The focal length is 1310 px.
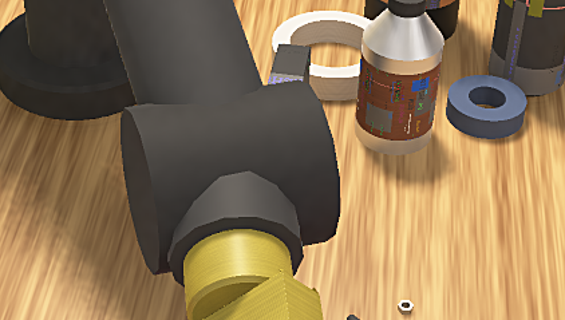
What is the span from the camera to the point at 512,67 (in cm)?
113.1

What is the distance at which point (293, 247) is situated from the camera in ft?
2.66

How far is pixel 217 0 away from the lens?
864mm

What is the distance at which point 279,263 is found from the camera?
30.84 inches

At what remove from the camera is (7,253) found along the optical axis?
97.1 centimetres

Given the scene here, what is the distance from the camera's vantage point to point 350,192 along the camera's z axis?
1.04m

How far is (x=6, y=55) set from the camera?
111.0 cm

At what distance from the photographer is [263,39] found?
120.7cm
